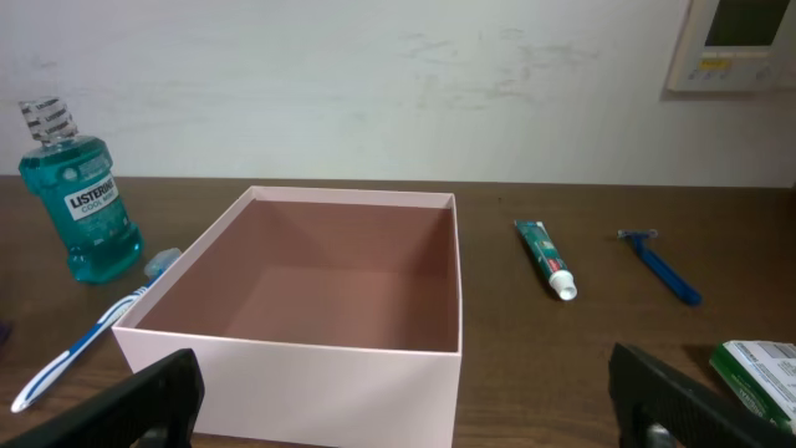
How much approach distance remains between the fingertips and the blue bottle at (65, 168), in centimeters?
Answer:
About 27.2 centimeters, forward only.
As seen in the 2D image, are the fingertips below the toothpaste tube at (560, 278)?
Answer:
Yes.
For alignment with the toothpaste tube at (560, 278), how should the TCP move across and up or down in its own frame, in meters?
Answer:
You'd move 0.154 meters right and 0.133 meters down.
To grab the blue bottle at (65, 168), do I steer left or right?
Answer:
It's left for the blue bottle at (65, 168).
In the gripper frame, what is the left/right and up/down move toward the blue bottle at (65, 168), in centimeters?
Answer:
It's 29.7 centimeters left and 3.3 centimeters down.
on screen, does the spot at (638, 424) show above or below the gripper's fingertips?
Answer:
In the camera image, the spot at (638, 424) is below the gripper's fingertips.
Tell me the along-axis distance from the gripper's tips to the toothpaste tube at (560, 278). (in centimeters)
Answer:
Estimated 25.2 centimeters.
